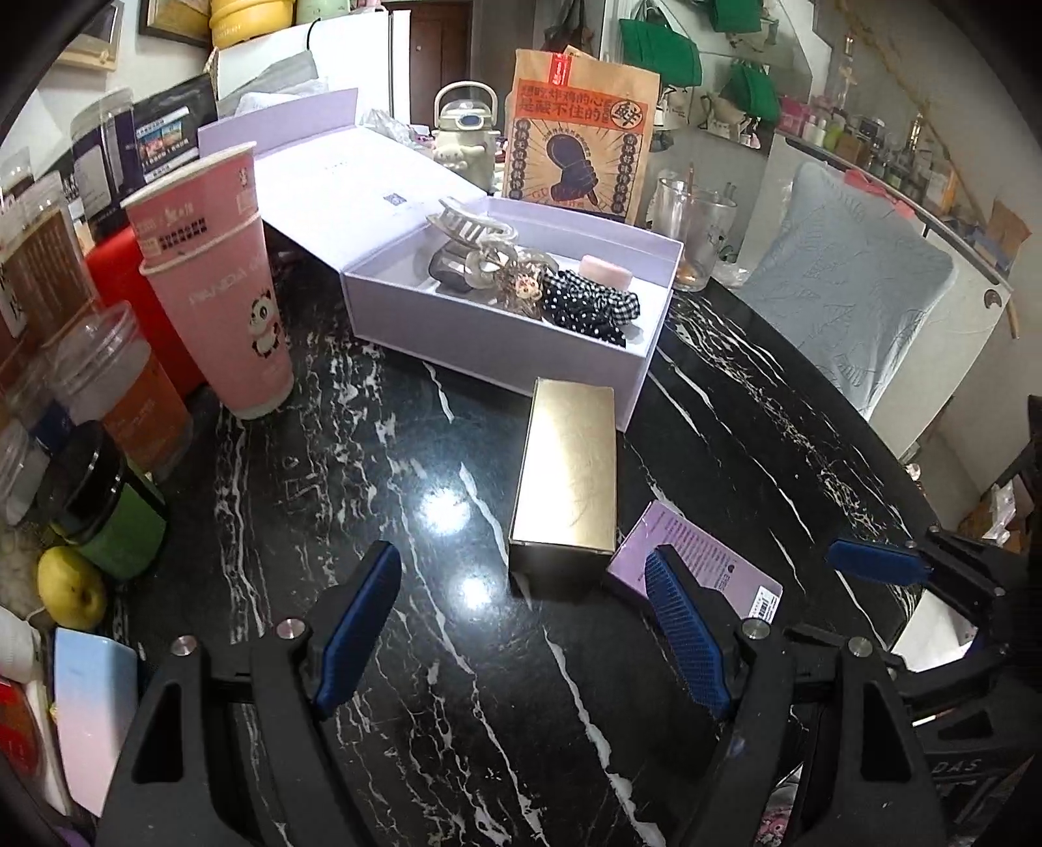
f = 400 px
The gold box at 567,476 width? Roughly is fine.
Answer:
4 cm
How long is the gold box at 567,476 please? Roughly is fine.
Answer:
10 cm
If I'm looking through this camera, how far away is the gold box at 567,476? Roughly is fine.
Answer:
18 cm
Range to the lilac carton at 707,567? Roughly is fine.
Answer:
17 cm
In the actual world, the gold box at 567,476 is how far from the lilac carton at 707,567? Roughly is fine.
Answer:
9 cm
